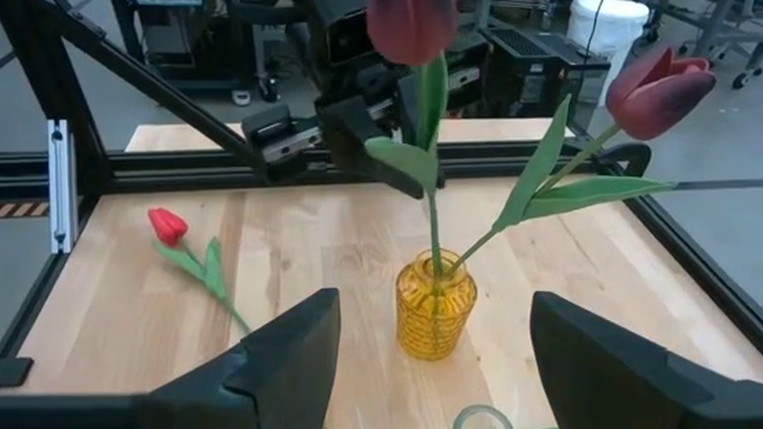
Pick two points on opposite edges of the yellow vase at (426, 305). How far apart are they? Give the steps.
Real size ≈ 6.5 cm
Opposite edges: (396, 292), (464, 322)
Apparent size = √((464 - 396)² + (322 - 292)²) = 74 px
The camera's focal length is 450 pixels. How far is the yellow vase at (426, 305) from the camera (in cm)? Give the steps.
Distance from the camera = focal length · real size / apparent size = 450 · 6.5 / 74 = 39.5 cm
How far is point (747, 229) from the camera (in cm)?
207.2
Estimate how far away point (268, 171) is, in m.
0.32
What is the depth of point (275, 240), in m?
0.54
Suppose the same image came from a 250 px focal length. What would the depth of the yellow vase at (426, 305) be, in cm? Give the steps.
Distance from the camera = focal length · real size / apparent size = 250 · 6.5 / 74 = 22.0 cm
